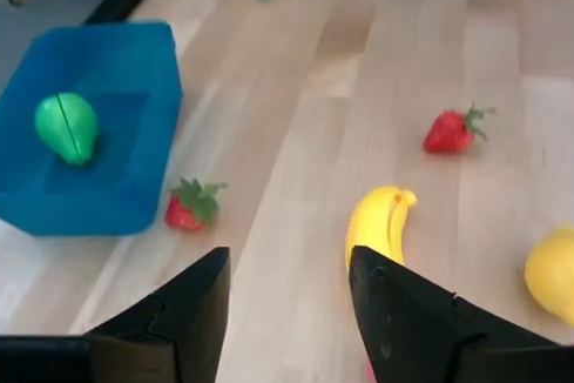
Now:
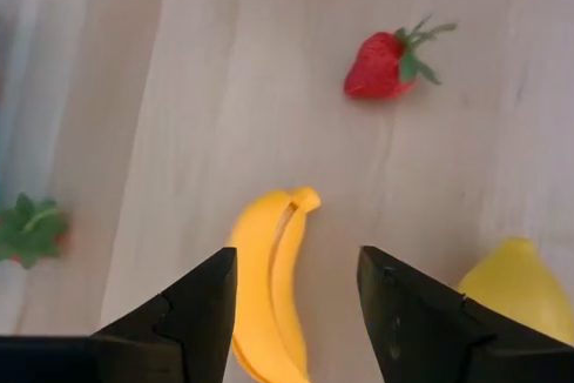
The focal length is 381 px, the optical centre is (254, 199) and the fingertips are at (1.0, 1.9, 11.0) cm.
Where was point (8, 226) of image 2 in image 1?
[185, 194]
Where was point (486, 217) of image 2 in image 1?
[534, 224]
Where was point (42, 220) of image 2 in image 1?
[207, 197]
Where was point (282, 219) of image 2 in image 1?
[391, 203]
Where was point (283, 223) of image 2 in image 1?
[393, 206]
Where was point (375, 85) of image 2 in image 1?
[447, 139]
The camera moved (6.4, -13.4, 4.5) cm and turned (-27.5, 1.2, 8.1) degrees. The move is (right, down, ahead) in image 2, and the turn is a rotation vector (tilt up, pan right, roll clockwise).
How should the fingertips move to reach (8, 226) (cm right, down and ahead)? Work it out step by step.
In image 1: (185, 194)
Lens distortion: small
With the camera's turn undone = (185, 194) rotated by (27.5, -1.2, -8.1) degrees = (153, 7)
Disparity in y = 7 - 226 = -219 px
Pixels from centre = 7 - 199 = -192 px
Depth = (focal length * move down - pixels from centre * move ahead) / disparity = (381 * (-13.4) - (-192) * 4.5) / (-219) = (-5105.4 - (-864)) / (-219) = -4241.4 / (-219) = 19.4 cm
Right of the camera ~ -12.7 cm
Down from the camera ~ 1.3 cm
From the fingertips = (right, down, depth) - fingertips = (-12.7, 1.3, 19.4) - (1.0, 1.9, 11.0) = (-13.7, -0.6, 8.4) cm
Is that point where the fingertips would close? no
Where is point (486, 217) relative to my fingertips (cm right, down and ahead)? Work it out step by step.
In image 1: (534, 224)
Lens distortion: small
With the camera's turn undone = (534, 224) rotated by (27.5, -1.2, -8.1) degrees = (541, -13)
Disparity in y = -13 - 217 = -230 px
Pixels from centre = -13 - 199 = -212 px
Depth = (focal length * move down - pixels from centre * move ahead) / disparity = (381 * (-13.4) - (-212) * 4.5) / (-230) = (-5105.4 - (-954)) / (-230) = -4151.4 / (-230) = 18.0 cm
Right of the camera = (x - centre x) * depth / focal length = (486 - 254) * 18.0 / 381 = 11.0 cm
Down from the camera = (y - centre y) * depth / focal length = (217 - 199) * 18.0 / 381 = 0.9 cm
From the fingertips = (right, down, depth) - fingertips = (11.0, 0.9, 18.0) - (1.0, 1.9, 11.0) = (10.0, -1.0, 7.0) cm
Is that point where the fingertips would close? no
